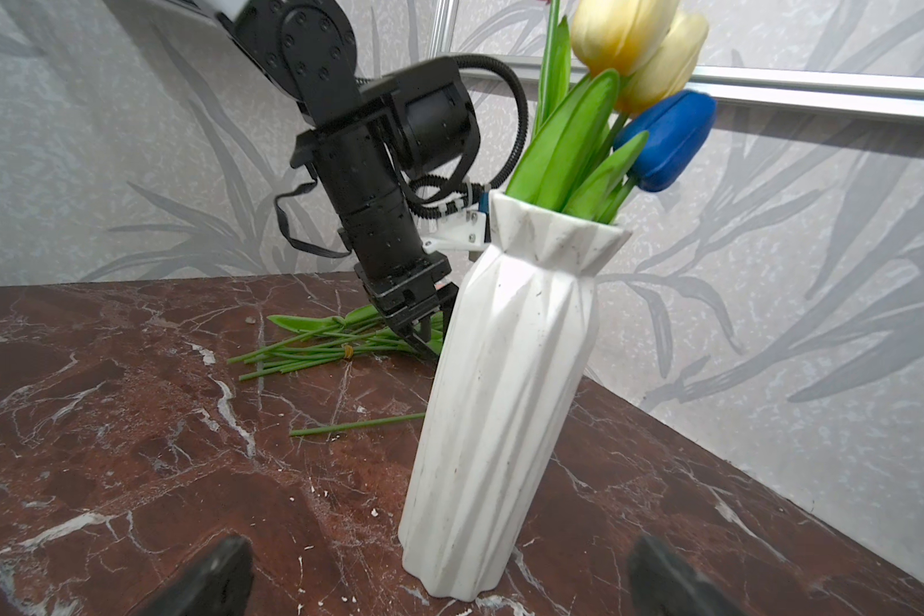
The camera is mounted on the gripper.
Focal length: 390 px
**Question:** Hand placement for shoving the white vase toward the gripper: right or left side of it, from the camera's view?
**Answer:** right

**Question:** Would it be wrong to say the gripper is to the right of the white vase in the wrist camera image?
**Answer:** yes

